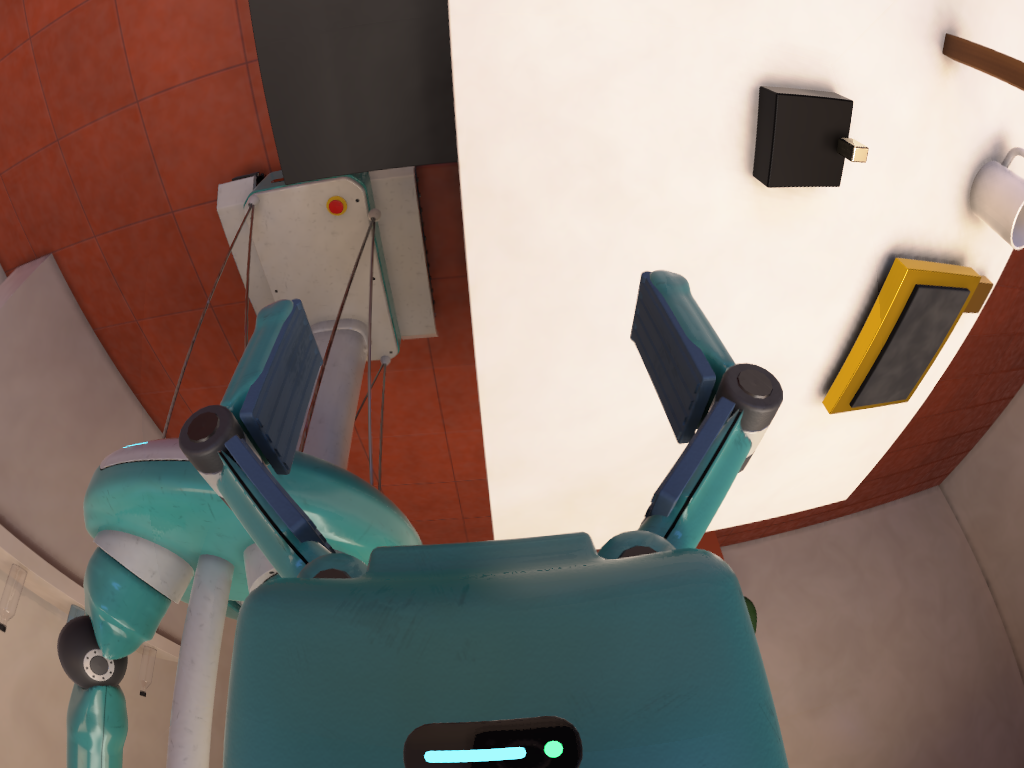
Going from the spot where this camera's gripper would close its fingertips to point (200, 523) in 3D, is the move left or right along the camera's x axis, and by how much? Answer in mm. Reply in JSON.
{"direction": "left", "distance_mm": 342}

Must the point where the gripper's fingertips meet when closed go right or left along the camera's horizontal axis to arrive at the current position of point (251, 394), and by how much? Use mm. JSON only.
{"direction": "left", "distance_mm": 48}

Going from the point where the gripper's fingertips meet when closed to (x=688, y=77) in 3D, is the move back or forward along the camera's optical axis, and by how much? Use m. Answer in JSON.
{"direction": "forward", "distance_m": 0.176}

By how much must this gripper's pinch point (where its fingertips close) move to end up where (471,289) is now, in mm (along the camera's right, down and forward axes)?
(-28, -71, 314)

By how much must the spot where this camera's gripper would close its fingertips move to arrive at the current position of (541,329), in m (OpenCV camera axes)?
(0.042, -0.037, 0.357)

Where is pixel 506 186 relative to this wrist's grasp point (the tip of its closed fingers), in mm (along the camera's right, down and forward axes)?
(7, -147, 242)

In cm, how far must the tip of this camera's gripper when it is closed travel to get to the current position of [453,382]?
151.9

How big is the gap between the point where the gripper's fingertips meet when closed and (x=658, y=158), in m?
0.320

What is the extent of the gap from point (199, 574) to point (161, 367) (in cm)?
137.6

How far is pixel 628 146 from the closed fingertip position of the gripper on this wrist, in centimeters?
30.6

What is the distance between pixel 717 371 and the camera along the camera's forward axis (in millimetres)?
103

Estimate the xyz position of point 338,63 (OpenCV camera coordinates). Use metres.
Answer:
(-0.235, -0.433, 0.506)

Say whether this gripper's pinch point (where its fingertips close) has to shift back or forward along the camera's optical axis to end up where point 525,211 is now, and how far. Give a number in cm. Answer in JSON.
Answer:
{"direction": "forward", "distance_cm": 26.0}

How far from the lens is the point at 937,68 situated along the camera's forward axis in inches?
10.54

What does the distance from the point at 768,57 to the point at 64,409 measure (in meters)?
1.968

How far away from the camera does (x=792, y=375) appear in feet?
1.914

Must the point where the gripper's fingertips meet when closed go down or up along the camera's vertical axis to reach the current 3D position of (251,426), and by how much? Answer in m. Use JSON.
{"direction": "down", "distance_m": 0.030}

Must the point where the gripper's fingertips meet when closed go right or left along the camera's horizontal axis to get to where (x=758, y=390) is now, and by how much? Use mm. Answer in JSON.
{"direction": "right", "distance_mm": 65}

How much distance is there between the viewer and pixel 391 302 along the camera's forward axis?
1.165 m

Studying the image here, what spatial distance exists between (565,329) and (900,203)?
0.438 meters
